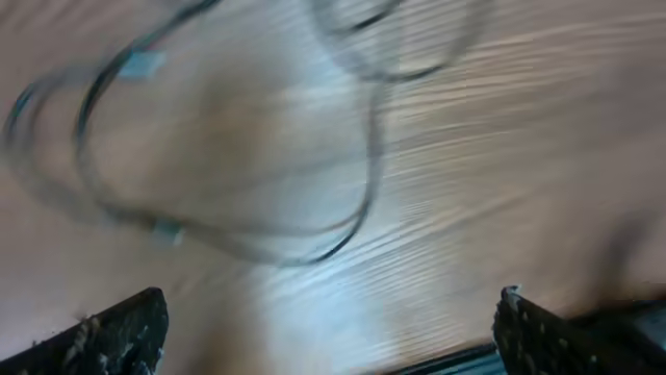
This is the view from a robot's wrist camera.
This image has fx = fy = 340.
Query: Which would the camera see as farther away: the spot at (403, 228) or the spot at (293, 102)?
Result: the spot at (403, 228)
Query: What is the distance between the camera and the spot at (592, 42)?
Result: 13.5 inches
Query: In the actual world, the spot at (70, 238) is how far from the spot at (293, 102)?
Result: 9.9 inches
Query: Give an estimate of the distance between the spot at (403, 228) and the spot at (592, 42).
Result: 10.7 inches
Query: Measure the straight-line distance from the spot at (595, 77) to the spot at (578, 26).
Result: 2.3 inches
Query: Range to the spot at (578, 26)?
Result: 13.2 inches
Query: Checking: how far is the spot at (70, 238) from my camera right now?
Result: 12.6 inches
